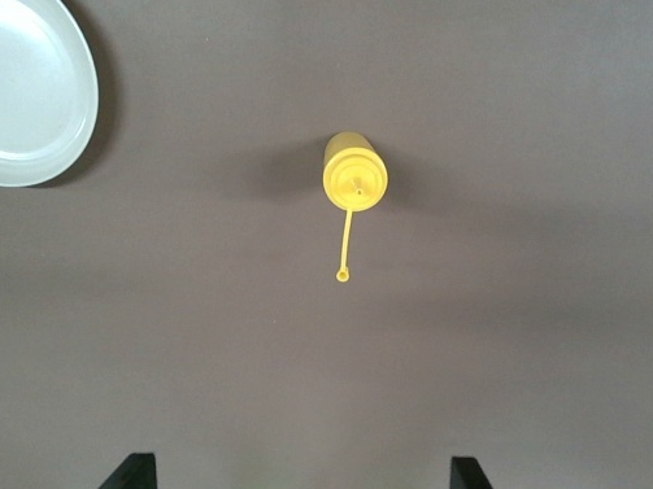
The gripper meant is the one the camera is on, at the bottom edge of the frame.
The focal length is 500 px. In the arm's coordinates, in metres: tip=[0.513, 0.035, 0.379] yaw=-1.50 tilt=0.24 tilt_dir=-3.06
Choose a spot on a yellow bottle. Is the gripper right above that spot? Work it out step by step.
Yellow bottle: pixel (356, 179)
Going straight down, the gripper lands at: (324, 212)
Offset right in the picture ≈ 0.026 m
Offset up in the picture ≈ 0.057 m
Picture right, in the arm's axes = (cos(yaw), sin(yaw)) = (cos(-1.50), sin(-1.50)) = (0.071, -0.997)
Picture up, in the arm's axes = (-sin(yaw), cos(yaw)) = (0.997, 0.071)
Move = offset right × picture right + offset up × picture up = 0.026 × (0.071, -0.997) + 0.057 × (0.997, 0.071) = (0.059, -0.022) m
New position = tip + move = (0.513, 0.035) + (0.059, -0.022) = (0.572, 0.013) m
Length of the move = √(0.059² + (-0.022)²) = 0.063 m
Lined up (within 0.02 m)? 0.063 ≥ 0.02, so no
